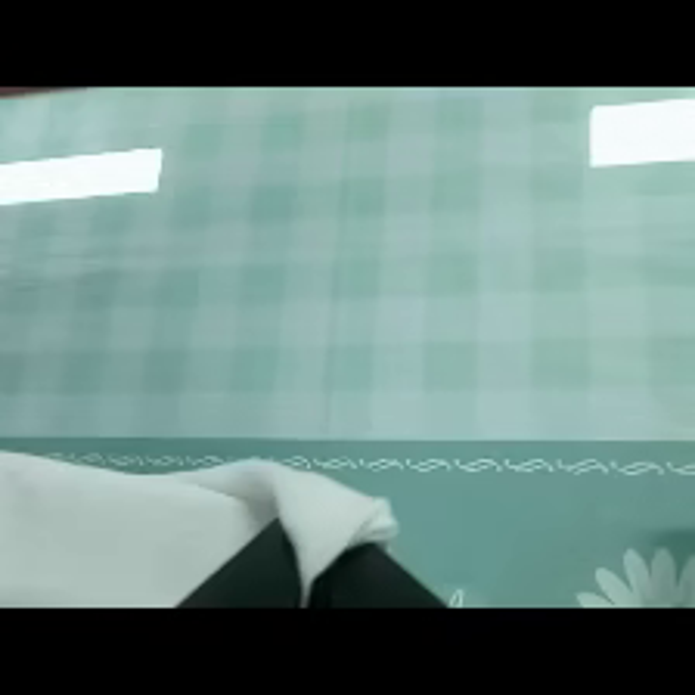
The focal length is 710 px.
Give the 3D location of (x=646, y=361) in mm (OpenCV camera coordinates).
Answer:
(249, -18, 515)

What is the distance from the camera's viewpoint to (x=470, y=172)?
1.962 feet

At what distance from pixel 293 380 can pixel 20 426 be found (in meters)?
0.252

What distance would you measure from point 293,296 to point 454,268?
135mm

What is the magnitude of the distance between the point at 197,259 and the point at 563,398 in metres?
0.331

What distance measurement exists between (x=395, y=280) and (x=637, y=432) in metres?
0.215

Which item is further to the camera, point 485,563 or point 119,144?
point 119,144

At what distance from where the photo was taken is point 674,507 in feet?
1.573

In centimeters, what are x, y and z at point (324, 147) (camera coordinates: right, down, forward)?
(2.0, -21.7, 64.6)

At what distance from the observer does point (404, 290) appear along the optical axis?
1.899 ft

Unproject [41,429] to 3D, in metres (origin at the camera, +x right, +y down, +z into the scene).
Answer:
(-0.228, 0.038, 0.625)

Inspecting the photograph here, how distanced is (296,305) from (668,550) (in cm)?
32.8

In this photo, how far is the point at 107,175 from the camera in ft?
2.263

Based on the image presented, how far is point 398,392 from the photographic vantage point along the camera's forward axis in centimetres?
55.4

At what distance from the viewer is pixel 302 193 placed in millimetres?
633

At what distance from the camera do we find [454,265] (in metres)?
0.575

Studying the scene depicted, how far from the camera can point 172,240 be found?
2.126 ft

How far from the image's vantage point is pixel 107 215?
675mm

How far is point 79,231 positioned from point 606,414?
490mm
